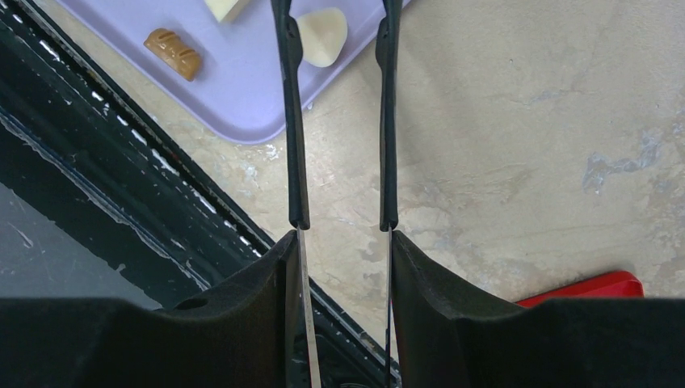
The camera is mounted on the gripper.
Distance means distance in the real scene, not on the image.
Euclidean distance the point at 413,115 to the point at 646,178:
19.8 centimetres
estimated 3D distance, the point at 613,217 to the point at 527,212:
7.5 centimetres
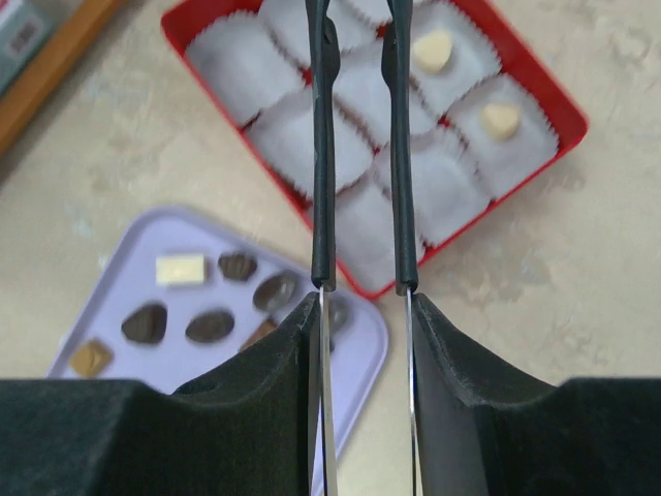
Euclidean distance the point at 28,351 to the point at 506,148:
40.7 centimetres
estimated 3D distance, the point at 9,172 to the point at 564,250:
45.1 centimetres
